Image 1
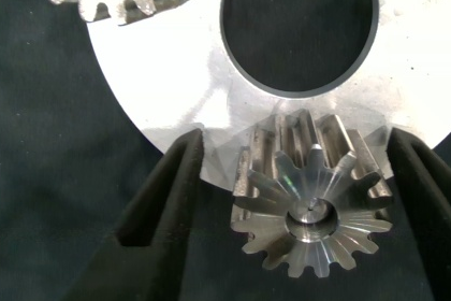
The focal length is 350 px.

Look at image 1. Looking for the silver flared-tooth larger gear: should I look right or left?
right
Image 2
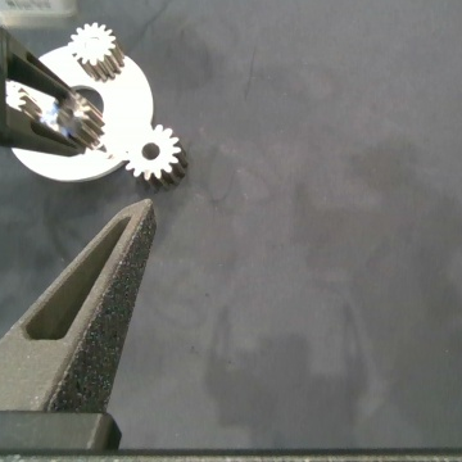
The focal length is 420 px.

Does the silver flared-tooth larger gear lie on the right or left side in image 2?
left
